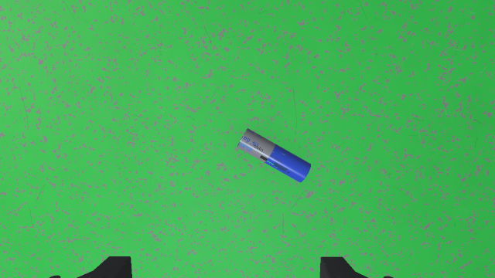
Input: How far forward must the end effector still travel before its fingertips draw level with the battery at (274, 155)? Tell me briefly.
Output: Close to 0.167 m.
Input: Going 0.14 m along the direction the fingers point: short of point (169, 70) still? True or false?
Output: True.
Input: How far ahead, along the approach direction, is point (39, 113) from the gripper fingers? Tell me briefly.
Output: 0.200 m forward.
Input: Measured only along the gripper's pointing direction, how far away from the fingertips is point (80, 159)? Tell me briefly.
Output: Looks like 0.199 m.
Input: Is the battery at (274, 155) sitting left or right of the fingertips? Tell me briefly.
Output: Right, as far as I can tell.
